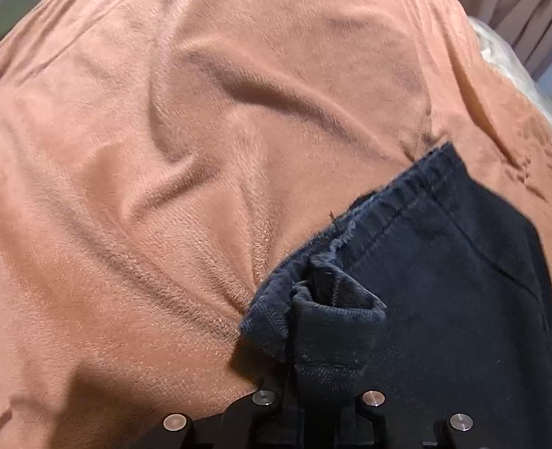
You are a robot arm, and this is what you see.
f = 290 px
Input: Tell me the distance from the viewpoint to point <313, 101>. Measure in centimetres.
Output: 15.4 centimetres
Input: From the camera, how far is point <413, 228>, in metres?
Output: 0.137 metres
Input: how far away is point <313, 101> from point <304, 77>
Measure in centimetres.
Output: 1.7 centimetres
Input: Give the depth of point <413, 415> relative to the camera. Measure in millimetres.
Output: 58 millimetres
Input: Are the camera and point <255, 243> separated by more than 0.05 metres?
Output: yes
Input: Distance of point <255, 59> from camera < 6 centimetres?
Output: no
